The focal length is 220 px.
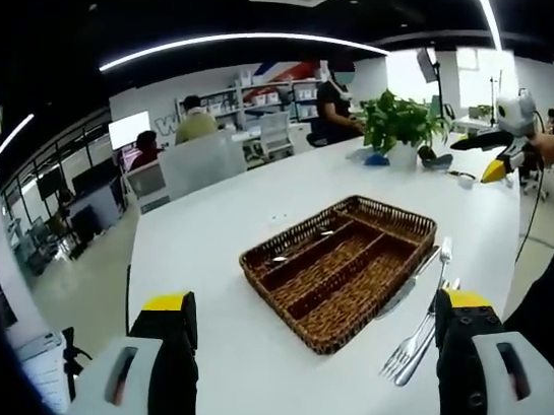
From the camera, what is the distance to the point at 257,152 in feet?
10.076

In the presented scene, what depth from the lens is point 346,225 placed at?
1.480 ft

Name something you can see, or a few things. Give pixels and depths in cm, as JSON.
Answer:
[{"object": "white table", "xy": [217, 227], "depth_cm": 65.8}, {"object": "wicker tray", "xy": [341, 268], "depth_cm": 34.0}, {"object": "knife", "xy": [410, 283], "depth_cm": 30.9}, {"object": "potted plant", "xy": [402, 124], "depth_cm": 65.8}]

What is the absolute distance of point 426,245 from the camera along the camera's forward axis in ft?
1.089

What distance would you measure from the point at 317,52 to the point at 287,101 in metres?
1.884

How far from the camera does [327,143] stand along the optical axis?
6.088 feet

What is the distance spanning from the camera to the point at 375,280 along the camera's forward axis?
338 millimetres

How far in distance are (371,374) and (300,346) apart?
0.113 metres

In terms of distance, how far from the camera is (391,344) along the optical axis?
226 millimetres

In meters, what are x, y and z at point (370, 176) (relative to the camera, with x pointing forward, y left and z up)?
(0.778, -0.364, 0.124)

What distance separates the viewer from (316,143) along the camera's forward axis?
193.0 cm

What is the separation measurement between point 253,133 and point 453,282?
318.2 centimetres

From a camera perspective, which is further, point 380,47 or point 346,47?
point 346,47

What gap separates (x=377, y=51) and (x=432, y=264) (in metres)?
6.138

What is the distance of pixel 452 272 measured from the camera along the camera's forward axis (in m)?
0.289

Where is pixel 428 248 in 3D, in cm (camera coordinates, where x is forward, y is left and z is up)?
(34.6, -29.9, -8.5)

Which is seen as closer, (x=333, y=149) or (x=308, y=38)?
(x=333, y=149)

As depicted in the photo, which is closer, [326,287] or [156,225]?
[326,287]
